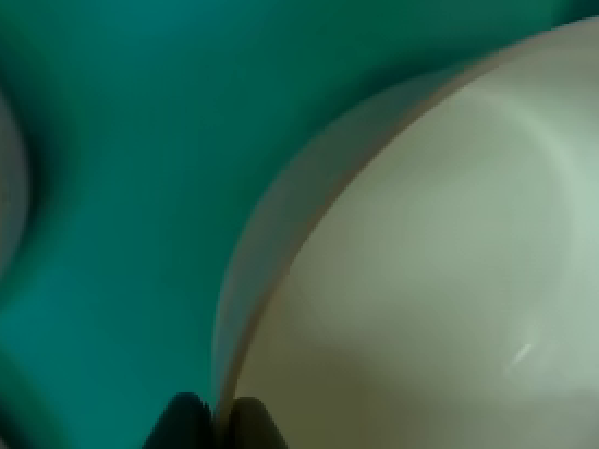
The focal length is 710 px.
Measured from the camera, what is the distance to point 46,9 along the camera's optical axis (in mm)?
206

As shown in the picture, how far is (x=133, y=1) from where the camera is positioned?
0.669ft

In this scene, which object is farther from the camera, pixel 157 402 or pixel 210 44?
pixel 157 402

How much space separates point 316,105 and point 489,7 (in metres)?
0.054

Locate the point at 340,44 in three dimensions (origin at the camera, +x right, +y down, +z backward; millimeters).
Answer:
(12, -52, -204)

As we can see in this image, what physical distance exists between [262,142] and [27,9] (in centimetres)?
8.4

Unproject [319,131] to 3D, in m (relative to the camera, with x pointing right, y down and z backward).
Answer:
(0.005, -0.027, -0.209)

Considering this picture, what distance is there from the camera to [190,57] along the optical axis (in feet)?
0.679

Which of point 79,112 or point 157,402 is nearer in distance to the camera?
point 79,112

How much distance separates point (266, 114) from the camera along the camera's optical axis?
0.688ft

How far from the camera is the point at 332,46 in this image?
204 mm

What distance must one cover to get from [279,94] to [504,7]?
0.066m

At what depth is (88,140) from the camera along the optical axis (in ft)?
0.705

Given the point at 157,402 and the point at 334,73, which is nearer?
the point at 334,73

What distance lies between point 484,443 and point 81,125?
0.144 m

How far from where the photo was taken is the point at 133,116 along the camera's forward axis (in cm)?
21.2

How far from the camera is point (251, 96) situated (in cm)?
20.9

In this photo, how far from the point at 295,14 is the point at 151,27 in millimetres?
43

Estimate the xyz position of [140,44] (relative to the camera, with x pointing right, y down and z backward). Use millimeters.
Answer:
(-48, -54, -207)

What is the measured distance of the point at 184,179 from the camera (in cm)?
21.6
